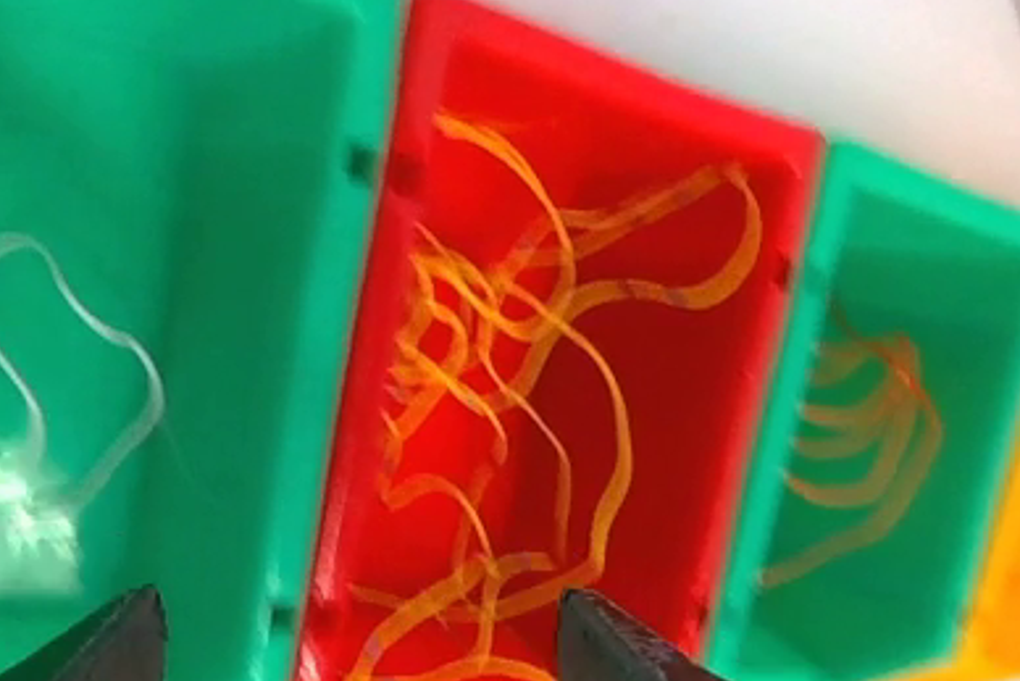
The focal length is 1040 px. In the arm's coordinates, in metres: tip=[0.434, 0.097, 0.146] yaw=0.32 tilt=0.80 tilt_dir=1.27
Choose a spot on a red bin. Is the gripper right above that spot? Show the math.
Red bin: pixel (692, 553)
Going straight down, the gripper lands at: (107, 447)
Offset right in the picture ≈ 0.130 m
Offset up in the picture ≈ -0.029 m
Picture right, in the arm's axes = (cos(yaw), sin(yaw)) = (cos(0.32), sin(0.32)) = (0.949, 0.315)
Picture up, in the arm's axes = (-sin(yaw), cos(yaw)) = (-0.315, 0.949)
Move = offset right · picture right + offset up · picture up = 0.130 · (0.949, 0.315) + (-0.029) · (-0.315, 0.949) = (0.133, 0.013) m
Goal = tip + move = (0.434, 0.097) + (0.133, 0.013) = (0.567, 0.110) m
Length of the move = √(0.133² + 0.013²) = 0.134 m
Lined up (within 0.02 m)? 0.134 ≥ 0.02, so no
